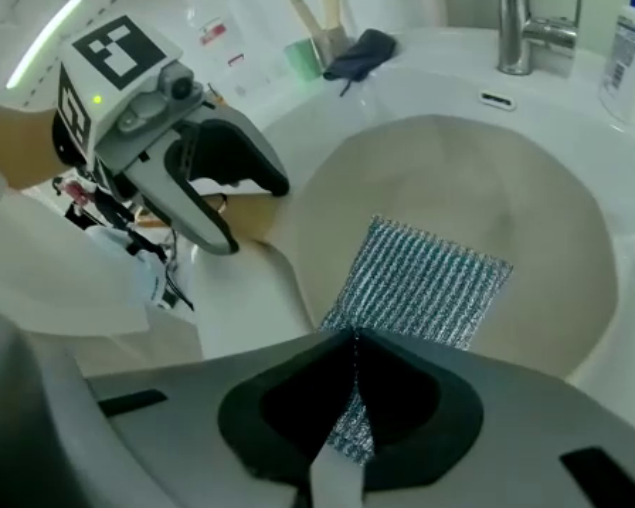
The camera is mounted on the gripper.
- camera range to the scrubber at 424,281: 0.111 m
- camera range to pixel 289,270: 0.176 m
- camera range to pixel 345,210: 0.236 m
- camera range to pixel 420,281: 0.112 m
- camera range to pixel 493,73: 0.161 m
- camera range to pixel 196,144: 0.174 m
